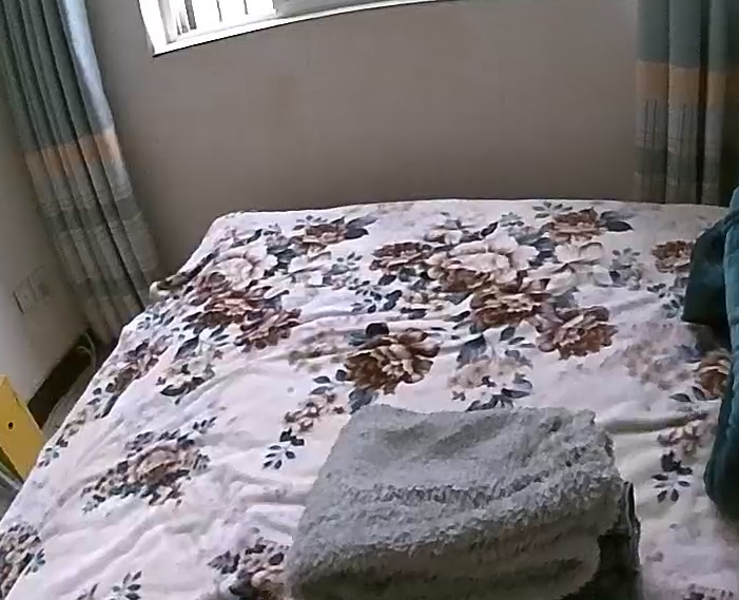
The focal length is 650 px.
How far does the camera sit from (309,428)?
1024 mm

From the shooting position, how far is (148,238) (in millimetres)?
2178

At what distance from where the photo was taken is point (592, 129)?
162.2 centimetres

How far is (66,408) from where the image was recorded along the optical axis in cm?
215.1

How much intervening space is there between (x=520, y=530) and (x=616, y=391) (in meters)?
0.509

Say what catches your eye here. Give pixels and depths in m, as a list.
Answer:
- floral bed cover (337, 357): 1.165 m

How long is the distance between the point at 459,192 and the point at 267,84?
660 mm

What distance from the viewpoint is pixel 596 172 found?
1682mm

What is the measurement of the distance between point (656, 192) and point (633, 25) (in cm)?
45.2

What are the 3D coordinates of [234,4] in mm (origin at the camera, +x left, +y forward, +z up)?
(491, 1966, 972)

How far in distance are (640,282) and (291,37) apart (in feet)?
3.939

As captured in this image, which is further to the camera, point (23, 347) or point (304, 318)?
point (23, 347)

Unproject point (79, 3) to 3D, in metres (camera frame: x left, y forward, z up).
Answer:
(0.962, 1.759, 0.949)

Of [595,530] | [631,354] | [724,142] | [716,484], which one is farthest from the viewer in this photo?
[724,142]

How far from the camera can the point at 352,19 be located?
1681mm

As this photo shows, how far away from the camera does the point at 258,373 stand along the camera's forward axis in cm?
118.3

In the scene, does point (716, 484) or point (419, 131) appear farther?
point (419, 131)

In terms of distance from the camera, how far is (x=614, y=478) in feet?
1.703
